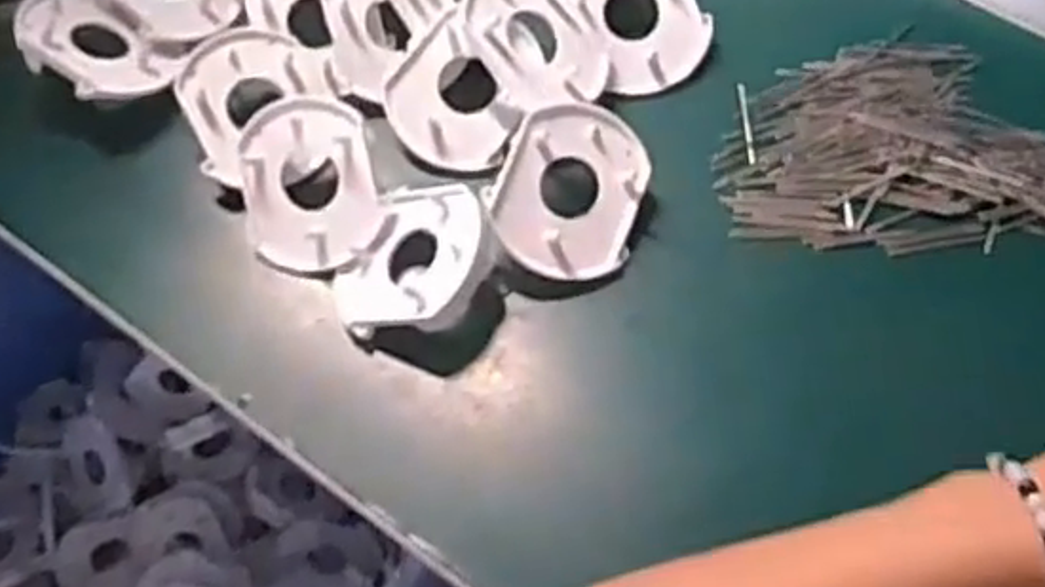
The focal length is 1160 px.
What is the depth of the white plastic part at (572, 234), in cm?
47.0
